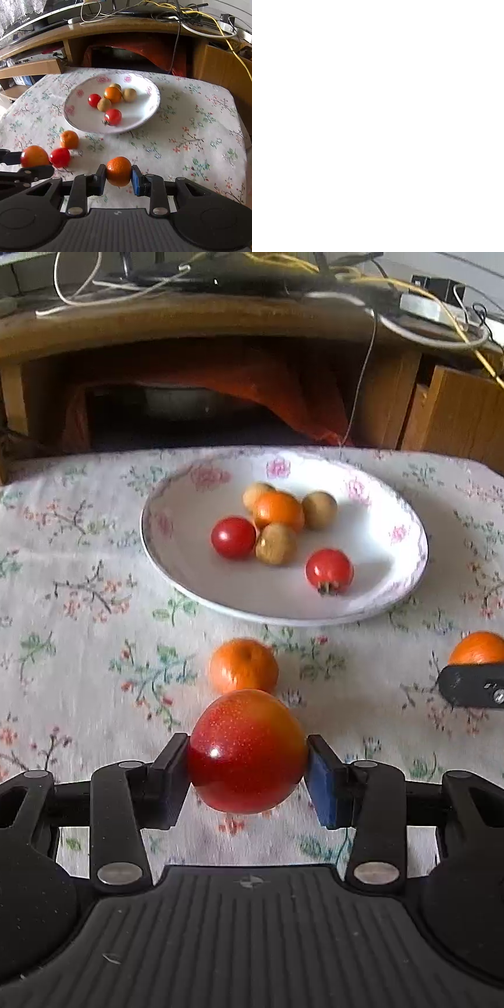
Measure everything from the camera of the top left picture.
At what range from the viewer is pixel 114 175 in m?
0.13

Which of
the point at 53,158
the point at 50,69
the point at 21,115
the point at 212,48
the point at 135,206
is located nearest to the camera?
the point at 135,206

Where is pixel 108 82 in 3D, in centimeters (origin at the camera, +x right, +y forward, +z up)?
(-4.1, 33.0, 10.3)

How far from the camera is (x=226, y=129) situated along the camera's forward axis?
0.23 meters

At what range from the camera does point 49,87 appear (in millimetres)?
380

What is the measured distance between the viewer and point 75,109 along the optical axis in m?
0.28

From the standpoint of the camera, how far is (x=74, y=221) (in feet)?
0.15

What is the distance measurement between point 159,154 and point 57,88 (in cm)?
32.8

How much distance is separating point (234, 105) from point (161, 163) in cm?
23.0

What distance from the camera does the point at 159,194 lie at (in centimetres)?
7.1

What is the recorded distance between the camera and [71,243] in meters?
0.03

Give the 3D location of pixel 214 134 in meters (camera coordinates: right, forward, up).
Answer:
(0.159, 0.224, -0.013)

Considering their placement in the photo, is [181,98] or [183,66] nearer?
[181,98]

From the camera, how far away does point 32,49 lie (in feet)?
1.67

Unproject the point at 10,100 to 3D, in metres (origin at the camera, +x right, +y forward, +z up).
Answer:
(-0.880, 0.840, 0.215)

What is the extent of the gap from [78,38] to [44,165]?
0.45m

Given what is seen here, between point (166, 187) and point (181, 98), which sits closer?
point (166, 187)

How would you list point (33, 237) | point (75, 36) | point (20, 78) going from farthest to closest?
point (20, 78), point (75, 36), point (33, 237)

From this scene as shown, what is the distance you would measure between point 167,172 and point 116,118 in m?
0.12

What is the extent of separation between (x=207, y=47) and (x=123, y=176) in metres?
0.34

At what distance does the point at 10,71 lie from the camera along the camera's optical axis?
19.49 inches

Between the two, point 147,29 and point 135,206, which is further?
point 147,29

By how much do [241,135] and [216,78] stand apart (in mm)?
176
